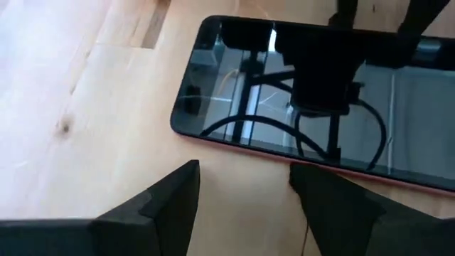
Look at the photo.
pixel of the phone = (320,92)
